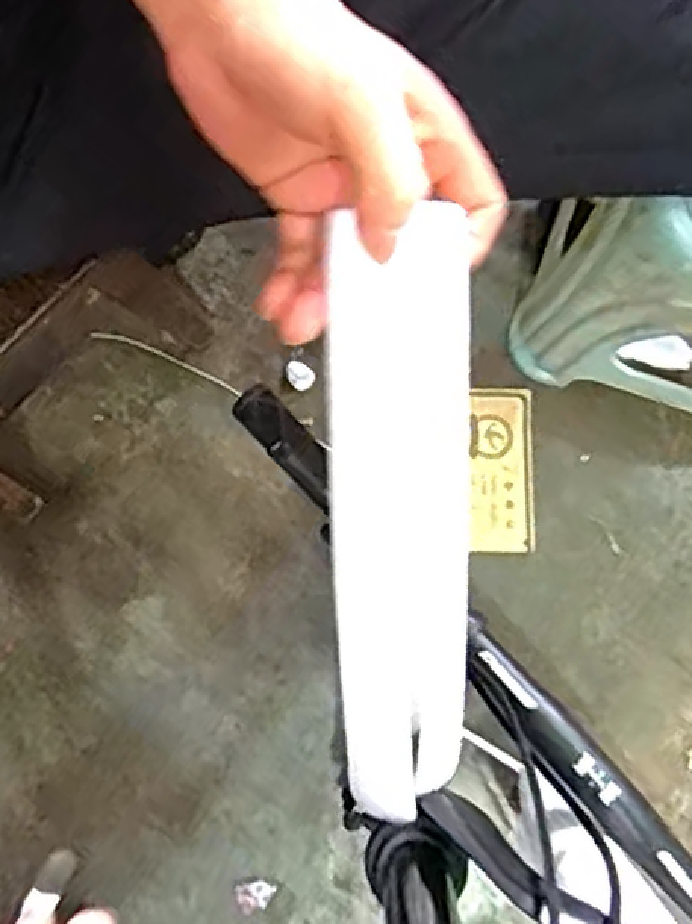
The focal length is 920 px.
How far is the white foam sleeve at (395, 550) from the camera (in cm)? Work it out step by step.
Edge pixels: (415, 208), (411, 821)
Physical size: about 24.5 cm
Size in pixels = sqrt((415 - 411)^2 + (821 - 208)^2) = 613 px
Depth = focal length * physical size / size in pixels = 920 * 24.5 / 613 = 36.8 cm
